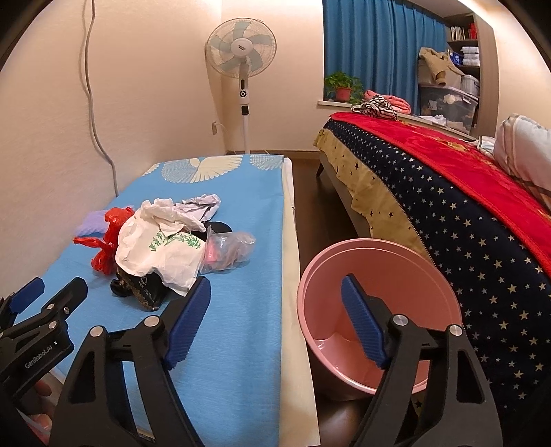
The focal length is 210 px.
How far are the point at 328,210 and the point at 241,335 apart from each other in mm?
969

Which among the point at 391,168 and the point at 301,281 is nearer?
the point at 301,281

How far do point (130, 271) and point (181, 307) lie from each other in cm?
14.9

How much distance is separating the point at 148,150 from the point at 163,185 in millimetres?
225

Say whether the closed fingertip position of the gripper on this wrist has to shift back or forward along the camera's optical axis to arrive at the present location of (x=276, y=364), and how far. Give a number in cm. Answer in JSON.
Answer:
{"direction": "forward", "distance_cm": 2.6}

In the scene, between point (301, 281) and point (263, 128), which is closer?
point (301, 281)

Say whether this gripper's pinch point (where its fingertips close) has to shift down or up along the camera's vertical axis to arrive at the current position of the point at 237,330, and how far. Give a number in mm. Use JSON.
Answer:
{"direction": "down", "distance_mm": 68}

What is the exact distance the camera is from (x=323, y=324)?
0.407 metres

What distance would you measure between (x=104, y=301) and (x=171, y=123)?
0.771 metres

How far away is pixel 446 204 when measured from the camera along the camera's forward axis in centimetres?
25.1

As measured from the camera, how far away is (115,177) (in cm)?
44.6

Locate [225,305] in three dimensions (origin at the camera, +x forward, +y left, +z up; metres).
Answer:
(0.218, 0.055, -0.088)

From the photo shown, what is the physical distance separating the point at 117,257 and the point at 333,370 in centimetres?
24.7

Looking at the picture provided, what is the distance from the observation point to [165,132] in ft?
2.285

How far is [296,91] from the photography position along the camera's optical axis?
4.448 feet

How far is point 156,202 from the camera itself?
250 mm

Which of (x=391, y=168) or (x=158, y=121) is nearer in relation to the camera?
(x=391, y=168)

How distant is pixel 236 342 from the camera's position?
0.592 ft

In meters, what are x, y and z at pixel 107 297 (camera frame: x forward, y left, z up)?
(0.213, 0.233, -0.099)

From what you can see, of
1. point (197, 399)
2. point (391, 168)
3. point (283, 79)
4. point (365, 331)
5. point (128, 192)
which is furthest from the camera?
point (283, 79)

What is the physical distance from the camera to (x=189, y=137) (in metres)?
0.930

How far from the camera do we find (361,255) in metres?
0.329

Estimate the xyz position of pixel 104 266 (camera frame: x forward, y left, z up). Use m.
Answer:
(0.234, 0.253, -0.060)

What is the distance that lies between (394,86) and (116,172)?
8.424 feet

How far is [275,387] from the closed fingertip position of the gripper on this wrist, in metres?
0.097

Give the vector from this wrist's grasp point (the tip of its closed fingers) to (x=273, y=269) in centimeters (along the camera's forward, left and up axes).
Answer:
(12.1, 0.3, -1.5)

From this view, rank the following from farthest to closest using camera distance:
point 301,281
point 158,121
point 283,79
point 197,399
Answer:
point 283,79
point 158,121
point 301,281
point 197,399
